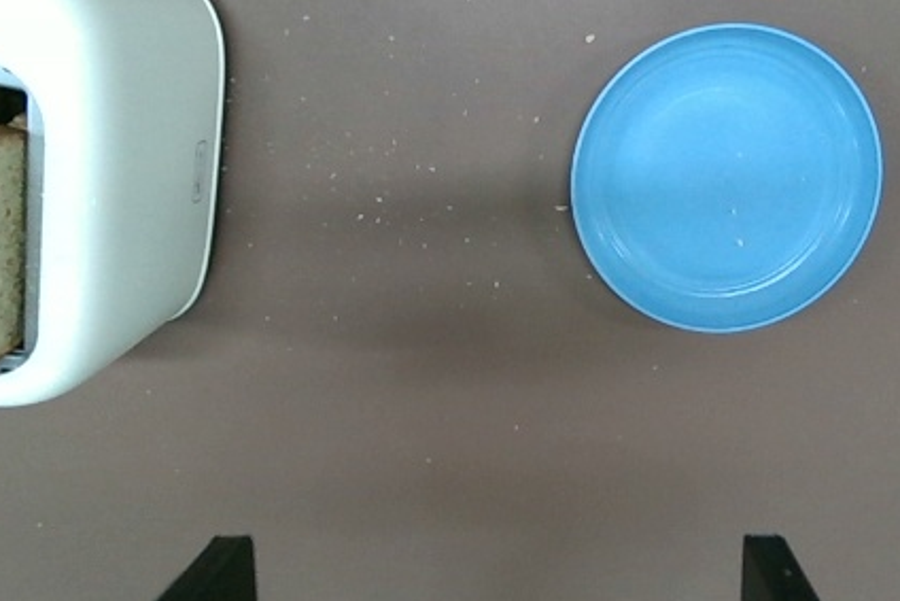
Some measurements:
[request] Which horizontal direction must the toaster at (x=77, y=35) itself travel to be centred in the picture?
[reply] right
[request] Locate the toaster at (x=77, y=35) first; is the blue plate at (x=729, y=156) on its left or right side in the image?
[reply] right
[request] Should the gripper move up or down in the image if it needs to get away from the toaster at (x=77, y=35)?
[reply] down
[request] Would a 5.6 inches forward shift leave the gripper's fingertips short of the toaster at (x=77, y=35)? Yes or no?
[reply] yes
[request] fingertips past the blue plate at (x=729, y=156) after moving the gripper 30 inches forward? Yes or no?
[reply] yes
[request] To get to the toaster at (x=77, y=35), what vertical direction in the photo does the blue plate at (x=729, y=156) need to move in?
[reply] up
